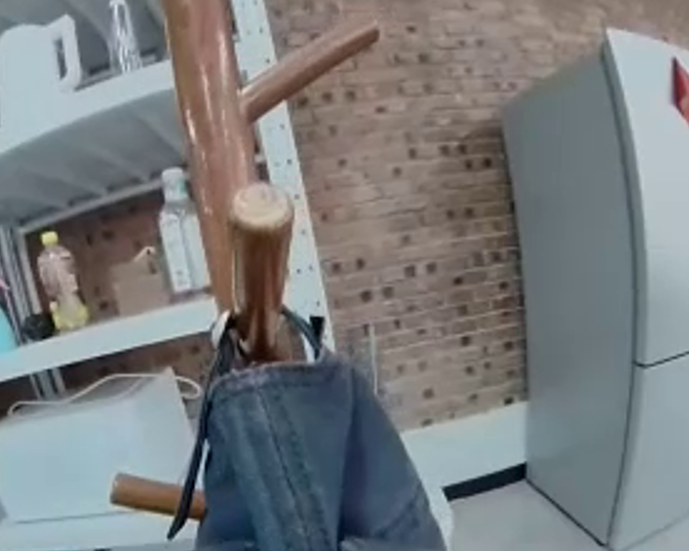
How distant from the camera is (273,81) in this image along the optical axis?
0.181m

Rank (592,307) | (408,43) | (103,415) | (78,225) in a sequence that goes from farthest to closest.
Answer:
1. (408,43)
2. (78,225)
3. (592,307)
4. (103,415)

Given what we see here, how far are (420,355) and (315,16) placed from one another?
1.283m

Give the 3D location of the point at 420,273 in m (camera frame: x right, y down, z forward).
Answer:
(0.271, -0.013, 1.359)

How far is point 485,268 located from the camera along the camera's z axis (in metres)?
1.398

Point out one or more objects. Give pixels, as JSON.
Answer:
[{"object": "peg", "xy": [258, 250]}]

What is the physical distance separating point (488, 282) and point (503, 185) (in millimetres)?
368

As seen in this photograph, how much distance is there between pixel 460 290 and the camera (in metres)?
1.384

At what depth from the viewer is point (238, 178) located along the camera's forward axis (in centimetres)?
17.2

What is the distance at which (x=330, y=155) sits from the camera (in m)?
1.305

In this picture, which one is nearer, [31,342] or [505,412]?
[31,342]

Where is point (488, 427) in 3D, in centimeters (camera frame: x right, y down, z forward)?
(59.8, 59.5, 140.9)

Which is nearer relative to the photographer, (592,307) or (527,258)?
(592,307)

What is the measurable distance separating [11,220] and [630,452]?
2.017 metres

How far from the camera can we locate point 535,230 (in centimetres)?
123.4

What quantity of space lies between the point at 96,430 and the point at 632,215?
1.314 meters

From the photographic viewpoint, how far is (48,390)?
3.497ft

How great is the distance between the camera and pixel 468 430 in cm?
139.6
